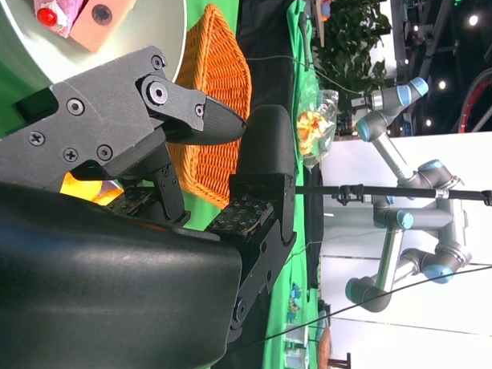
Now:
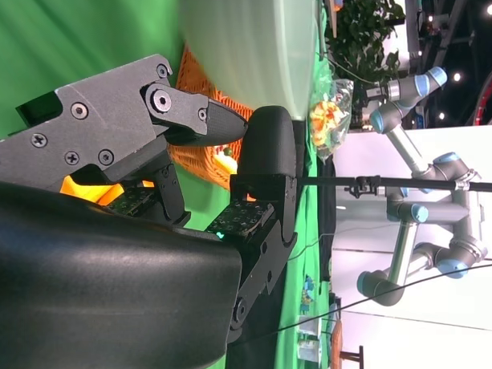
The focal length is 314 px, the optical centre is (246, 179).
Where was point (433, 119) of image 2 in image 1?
[420, 126]
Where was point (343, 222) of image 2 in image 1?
[330, 229]
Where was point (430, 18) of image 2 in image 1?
[415, 28]
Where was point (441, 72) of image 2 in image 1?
[422, 82]
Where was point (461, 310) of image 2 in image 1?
[447, 314]
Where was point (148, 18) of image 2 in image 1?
hidden
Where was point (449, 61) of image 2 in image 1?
[434, 69]
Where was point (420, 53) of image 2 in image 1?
[406, 61]
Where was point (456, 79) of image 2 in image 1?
[441, 86]
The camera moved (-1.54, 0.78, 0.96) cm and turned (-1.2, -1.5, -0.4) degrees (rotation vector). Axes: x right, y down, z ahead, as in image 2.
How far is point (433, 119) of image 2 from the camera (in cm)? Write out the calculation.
Same point in image 1: (420, 126)
Lens distortion: small
With the camera's turn undone = (420, 126) rotated by (1.2, 1.5, 0.4) degrees = (432, 120)
Parallax in x = 432 - 433 = -1 px, too small to triangulate
Depth: about 457.3 cm
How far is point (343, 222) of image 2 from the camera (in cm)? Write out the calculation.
Same point in image 1: (330, 229)
Lens distortion: small
With the camera's turn undone = (330, 229) rotated by (1.2, 1.5, 0.4) degrees = (338, 223)
Parallax in x = 338 - 343 = -5 px, too small to triangulate
Depth: about 163.5 cm
